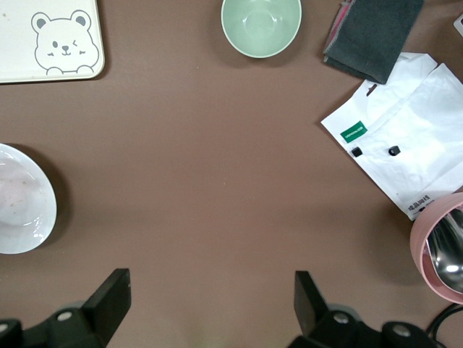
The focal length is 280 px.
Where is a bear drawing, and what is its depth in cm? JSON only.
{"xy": [66, 48], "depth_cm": 48.8}
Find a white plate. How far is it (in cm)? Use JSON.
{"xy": [27, 201], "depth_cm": 55.6}
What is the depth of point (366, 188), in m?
0.53
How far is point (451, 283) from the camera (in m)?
0.49
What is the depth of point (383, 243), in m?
0.55
